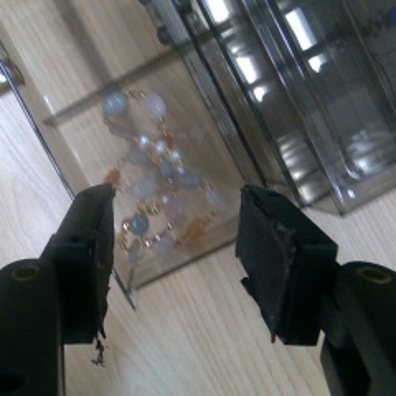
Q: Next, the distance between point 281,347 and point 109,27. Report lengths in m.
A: Straight line: 0.231 m.
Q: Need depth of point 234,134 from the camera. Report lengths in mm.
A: About 221 mm from the camera.
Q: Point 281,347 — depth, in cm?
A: The depth is 24.8 cm.
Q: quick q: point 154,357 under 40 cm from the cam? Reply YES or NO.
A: YES.
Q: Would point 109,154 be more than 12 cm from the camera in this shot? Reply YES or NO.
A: YES.
